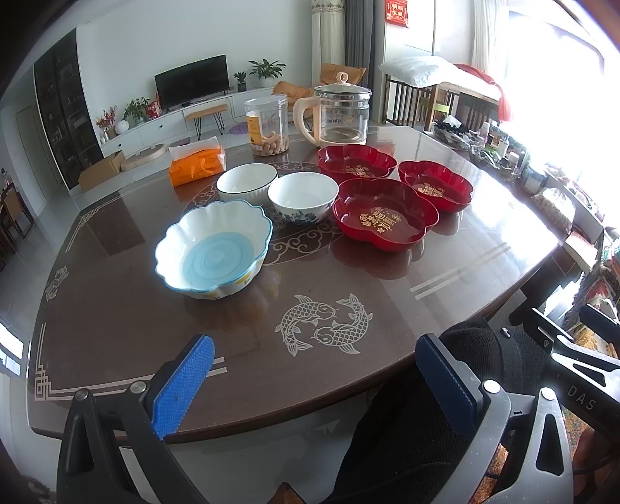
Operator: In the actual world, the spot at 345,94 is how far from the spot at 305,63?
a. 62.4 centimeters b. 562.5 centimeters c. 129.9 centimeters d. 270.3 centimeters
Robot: d. 270.3 centimeters
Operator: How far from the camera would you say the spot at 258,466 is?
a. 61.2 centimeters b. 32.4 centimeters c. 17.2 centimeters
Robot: a. 61.2 centimeters
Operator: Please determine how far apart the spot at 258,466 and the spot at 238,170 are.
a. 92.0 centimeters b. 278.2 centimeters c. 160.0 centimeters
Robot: a. 92.0 centimeters
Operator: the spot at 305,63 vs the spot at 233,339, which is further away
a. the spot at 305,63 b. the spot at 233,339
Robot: a. the spot at 305,63
